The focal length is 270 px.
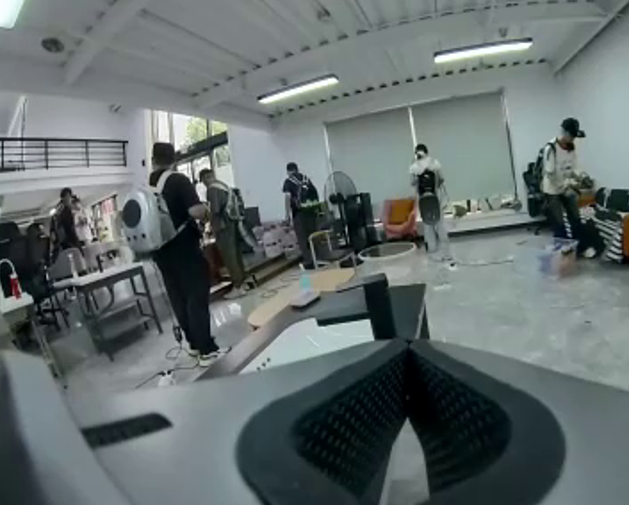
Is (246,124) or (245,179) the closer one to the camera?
(246,124)

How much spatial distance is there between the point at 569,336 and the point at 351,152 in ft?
14.47

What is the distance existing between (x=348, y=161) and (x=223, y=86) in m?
2.43

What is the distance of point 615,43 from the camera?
1.11 meters

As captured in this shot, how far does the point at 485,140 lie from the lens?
356.9 cm

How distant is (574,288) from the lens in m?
1.52

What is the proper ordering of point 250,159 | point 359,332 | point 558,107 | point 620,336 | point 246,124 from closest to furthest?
point 359,332 < point 620,336 < point 558,107 < point 246,124 < point 250,159

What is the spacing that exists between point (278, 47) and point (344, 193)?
2264mm

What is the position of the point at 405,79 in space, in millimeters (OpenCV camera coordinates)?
(1339, -2871, 3705)

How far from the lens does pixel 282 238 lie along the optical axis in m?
5.09

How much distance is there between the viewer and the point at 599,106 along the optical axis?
1772 millimetres

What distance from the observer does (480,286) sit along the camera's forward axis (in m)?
2.20

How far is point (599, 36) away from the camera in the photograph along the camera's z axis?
131.6 cm

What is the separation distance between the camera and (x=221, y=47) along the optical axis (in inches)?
100.04

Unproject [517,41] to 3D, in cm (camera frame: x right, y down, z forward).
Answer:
(199.2, -226.2, 174.1)

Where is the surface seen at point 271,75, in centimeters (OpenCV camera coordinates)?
(-66.9, -216.0, 308.5)

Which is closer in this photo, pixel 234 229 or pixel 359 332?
pixel 359 332

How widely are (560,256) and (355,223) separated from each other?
3.20m

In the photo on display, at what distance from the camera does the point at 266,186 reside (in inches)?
223.14

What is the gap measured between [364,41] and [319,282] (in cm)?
257.4

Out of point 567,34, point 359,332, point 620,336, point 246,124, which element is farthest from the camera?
point 246,124

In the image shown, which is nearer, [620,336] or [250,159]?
[620,336]

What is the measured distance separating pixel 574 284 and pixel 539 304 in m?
0.48
